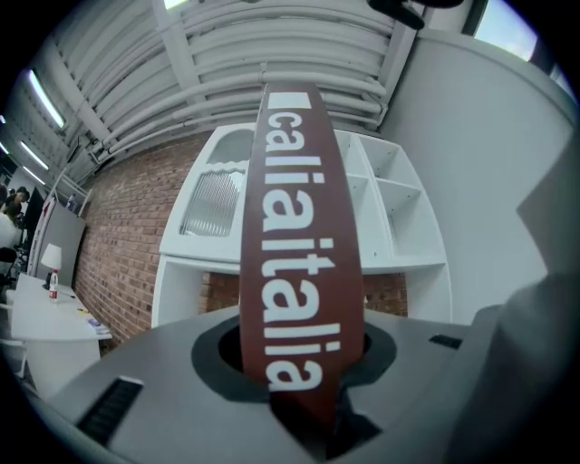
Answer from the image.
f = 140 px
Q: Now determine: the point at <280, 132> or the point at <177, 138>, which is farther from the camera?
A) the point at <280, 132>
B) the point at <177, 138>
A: B
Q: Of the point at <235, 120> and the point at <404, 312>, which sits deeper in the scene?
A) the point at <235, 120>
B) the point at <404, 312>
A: A
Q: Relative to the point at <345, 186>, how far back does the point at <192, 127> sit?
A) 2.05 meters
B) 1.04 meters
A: B
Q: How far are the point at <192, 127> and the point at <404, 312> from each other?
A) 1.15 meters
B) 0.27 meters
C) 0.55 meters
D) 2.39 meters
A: D
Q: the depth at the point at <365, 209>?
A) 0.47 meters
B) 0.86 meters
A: A
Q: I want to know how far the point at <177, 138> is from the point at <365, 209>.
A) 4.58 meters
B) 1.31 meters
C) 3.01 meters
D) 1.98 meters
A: D
